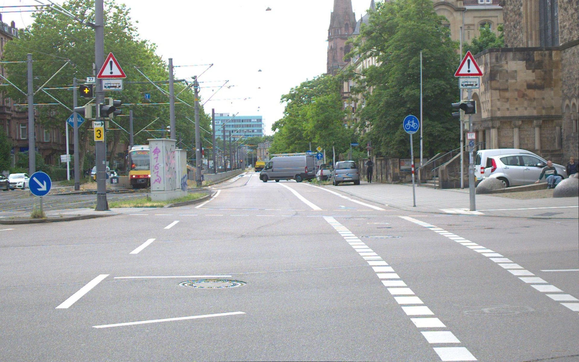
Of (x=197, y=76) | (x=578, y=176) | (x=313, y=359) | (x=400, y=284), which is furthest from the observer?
(x=197, y=76)

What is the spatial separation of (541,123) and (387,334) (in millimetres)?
44924

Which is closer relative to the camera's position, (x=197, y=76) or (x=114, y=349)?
(x=114, y=349)

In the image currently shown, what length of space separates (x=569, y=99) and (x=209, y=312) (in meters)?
44.3

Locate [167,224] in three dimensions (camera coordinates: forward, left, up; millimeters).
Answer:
(23874, 2764, -1076)

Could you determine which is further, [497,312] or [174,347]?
[497,312]

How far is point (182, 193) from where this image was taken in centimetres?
3536

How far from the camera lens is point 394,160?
70839 millimetres

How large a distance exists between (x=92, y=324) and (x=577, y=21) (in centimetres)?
4496

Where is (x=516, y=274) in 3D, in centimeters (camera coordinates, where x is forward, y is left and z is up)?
(1289, -286, -121)

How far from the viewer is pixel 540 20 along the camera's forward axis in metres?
58.0

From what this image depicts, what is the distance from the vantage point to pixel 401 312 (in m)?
10.0

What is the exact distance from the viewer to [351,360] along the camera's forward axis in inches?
303

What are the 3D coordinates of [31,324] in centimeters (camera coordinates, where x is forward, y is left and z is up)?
(938, 233, -133)

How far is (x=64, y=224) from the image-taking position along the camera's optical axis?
78.8 ft

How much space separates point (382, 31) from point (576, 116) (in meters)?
24.2

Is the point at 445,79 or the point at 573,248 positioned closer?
the point at 573,248

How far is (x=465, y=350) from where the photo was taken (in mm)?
7974

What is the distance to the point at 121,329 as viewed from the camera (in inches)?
357

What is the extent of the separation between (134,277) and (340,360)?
5.59 meters

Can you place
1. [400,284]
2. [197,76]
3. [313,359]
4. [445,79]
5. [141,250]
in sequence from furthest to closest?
1. [197,76]
2. [445,79]
3. [141,250]
4. [400,284]
5. [313,359]

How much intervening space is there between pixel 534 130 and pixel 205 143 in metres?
25.9

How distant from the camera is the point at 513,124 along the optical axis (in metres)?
51.8
